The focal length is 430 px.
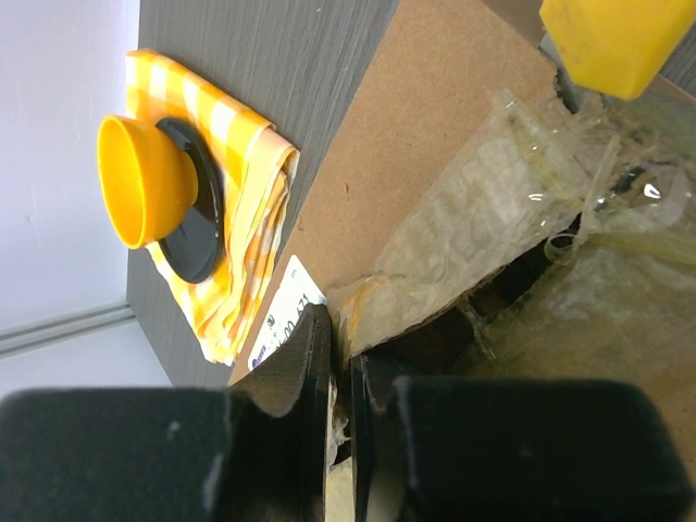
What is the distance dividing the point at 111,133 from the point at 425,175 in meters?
0.350

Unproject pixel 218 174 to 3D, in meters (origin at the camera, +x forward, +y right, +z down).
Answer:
(0.350, -0.108, -0.073)

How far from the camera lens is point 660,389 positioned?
0.078 metres

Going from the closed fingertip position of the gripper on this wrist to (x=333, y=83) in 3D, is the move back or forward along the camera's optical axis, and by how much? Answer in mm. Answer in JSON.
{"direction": "forward", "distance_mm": 103}

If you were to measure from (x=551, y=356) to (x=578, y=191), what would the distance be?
35mm

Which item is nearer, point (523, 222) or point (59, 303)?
point (523, 222)

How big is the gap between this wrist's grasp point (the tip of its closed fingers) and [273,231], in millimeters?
187

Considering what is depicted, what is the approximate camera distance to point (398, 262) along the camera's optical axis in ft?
0.353

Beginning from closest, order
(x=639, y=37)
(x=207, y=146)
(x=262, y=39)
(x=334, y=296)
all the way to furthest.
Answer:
(x=639, y=37) < (x=334, y=296) < (x=262, y=39) < (x=207, y=146)

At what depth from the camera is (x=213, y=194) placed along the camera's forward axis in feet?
1.109

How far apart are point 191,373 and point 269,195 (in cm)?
32.6

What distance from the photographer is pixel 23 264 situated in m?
0.563

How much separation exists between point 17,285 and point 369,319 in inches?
25.91

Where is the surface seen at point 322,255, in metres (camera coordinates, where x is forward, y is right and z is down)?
(0.143, -0.009, -0.003)

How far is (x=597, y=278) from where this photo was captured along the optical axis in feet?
0.268

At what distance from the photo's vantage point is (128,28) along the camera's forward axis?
0.451m

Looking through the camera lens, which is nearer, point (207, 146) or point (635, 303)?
point (635, 303)

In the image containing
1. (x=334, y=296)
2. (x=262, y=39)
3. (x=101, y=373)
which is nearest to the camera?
(x=334, y=296)

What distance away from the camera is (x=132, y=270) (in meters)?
0.626

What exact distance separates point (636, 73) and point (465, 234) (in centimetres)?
4.0

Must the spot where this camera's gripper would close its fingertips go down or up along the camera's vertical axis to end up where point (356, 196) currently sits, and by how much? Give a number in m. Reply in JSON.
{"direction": "up", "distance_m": 0.038}

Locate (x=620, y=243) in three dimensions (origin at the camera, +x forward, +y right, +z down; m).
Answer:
(0.077, 0.050, -0.004)

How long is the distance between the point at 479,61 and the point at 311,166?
7.95 inches

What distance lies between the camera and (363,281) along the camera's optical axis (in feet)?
0.399

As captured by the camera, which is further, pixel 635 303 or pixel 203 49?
pixel 203 49

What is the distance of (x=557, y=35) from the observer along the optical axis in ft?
0.246

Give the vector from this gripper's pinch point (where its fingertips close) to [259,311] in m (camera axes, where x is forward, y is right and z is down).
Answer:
(0.037, -0.036, 0.003)
